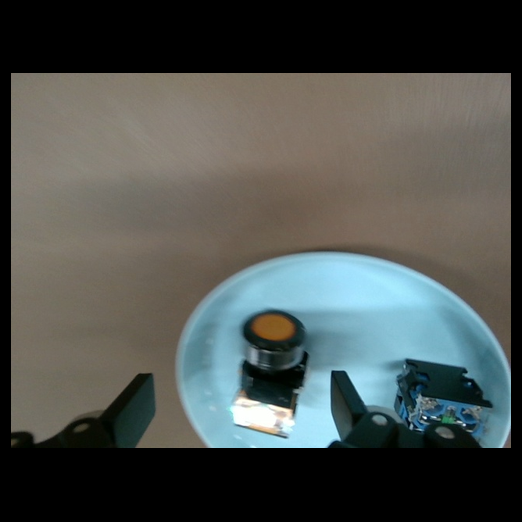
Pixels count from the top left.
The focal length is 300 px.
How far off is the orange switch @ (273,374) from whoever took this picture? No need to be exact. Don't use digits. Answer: Seventeen centimetres.
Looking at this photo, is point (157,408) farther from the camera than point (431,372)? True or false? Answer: True.
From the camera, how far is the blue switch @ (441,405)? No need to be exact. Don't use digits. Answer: Fifteen centimetres.
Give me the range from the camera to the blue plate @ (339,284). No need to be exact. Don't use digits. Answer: Sixteen centimetres.
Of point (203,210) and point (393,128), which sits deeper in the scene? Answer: Point (203,210).
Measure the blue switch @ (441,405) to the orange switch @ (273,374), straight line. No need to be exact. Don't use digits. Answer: Nine centimetres.
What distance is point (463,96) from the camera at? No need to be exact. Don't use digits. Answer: Thirteen centimetres.
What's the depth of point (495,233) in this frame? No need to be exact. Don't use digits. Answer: Fourteen centimetres.
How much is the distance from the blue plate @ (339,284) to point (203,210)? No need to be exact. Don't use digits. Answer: Nine centimetres.
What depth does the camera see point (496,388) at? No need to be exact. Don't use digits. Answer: Sixteen centimetres.
